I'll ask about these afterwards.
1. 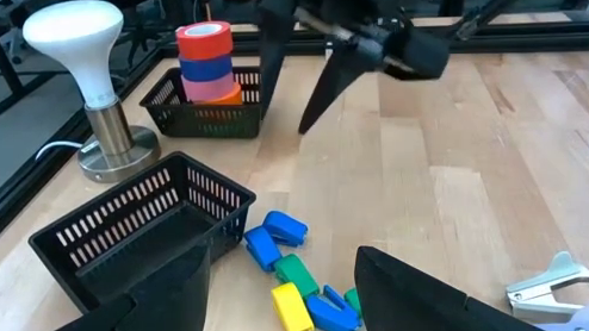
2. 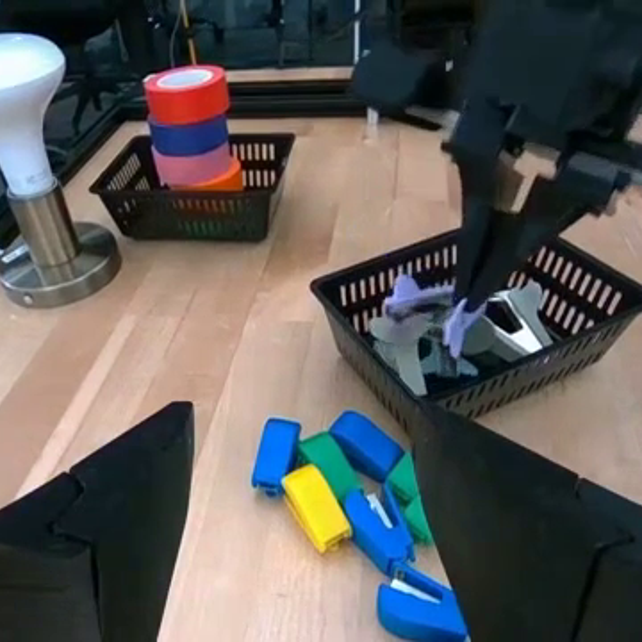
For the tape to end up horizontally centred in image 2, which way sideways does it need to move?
Right
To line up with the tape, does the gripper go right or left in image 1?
Left
